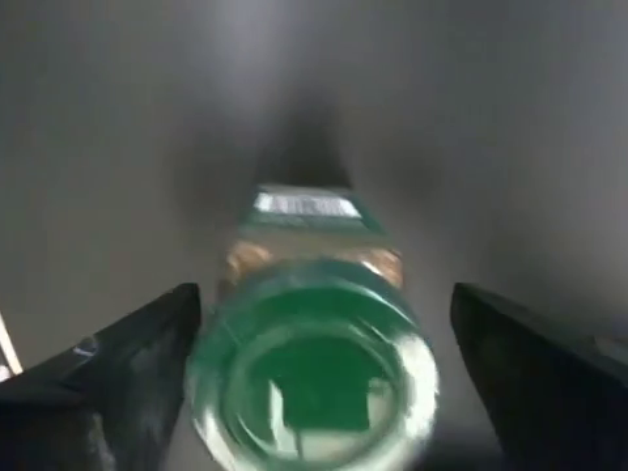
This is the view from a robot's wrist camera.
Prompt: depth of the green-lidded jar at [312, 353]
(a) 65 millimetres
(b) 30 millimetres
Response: (a) 65 millimetres

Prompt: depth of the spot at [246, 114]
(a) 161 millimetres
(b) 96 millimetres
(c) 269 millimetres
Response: (a) 161 millimetres

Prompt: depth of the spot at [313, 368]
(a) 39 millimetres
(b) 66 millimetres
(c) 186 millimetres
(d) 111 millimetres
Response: (b) 66 millimetres

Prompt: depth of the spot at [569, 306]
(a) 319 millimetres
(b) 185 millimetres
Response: (b) 185 millimetres

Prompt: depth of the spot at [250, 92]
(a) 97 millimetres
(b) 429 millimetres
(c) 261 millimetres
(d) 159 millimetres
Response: (d) 159 millimetres

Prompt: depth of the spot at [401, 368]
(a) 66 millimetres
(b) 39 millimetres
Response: (a) 66 millimetres

